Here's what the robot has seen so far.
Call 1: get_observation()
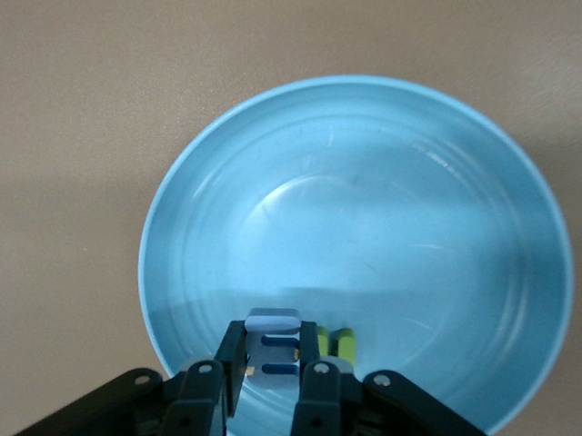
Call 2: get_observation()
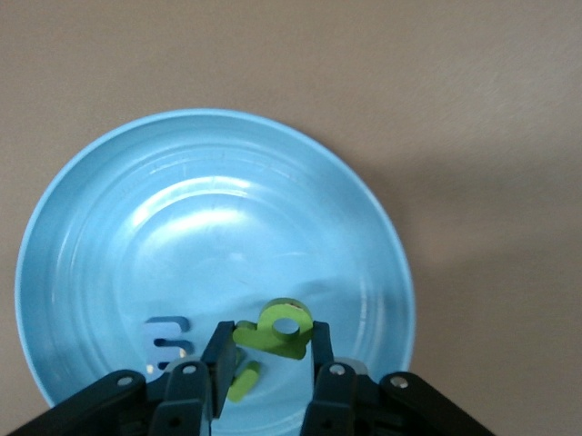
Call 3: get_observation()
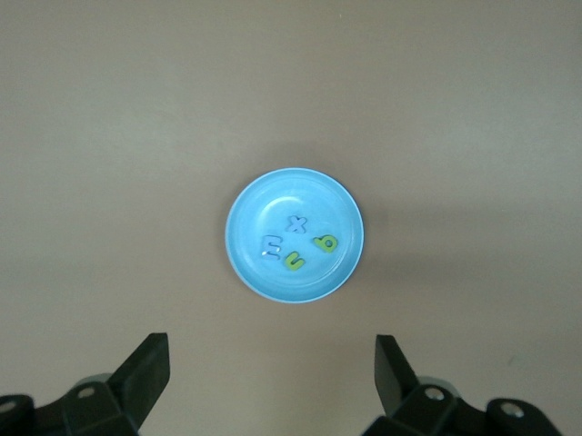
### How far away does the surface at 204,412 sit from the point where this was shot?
57.7 cm.

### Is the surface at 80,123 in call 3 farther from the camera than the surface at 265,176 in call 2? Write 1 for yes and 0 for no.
1

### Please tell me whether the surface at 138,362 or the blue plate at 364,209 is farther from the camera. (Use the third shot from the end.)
The surface at 138,362.

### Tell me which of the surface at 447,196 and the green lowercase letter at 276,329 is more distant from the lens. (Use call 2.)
The surface at 447,196.

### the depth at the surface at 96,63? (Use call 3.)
49.8 cm.

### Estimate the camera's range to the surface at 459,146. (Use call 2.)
18.0 cm.

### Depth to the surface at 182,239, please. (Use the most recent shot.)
53.5 cm.

